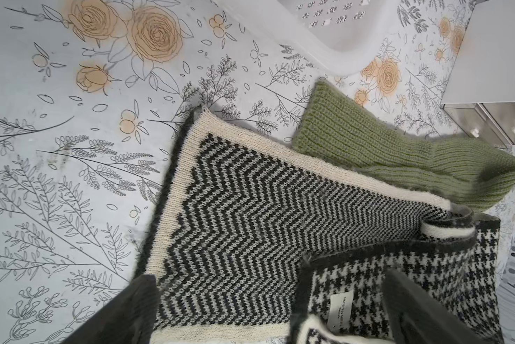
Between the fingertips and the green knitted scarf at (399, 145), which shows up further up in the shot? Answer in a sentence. In the shot, the green knitted scarf at (399, 145) appears further up.
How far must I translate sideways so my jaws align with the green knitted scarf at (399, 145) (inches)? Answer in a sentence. The lateral move that lines the hand up with the green knitted scarf at (399, 145) is 7.5 inches to the right.
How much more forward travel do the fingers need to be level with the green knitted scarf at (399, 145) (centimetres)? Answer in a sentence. Along where the gripper points, the separation between its tips and the green knitted scarf at (399, 145) is 23.7 centimetres.
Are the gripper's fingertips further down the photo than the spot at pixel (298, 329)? No.
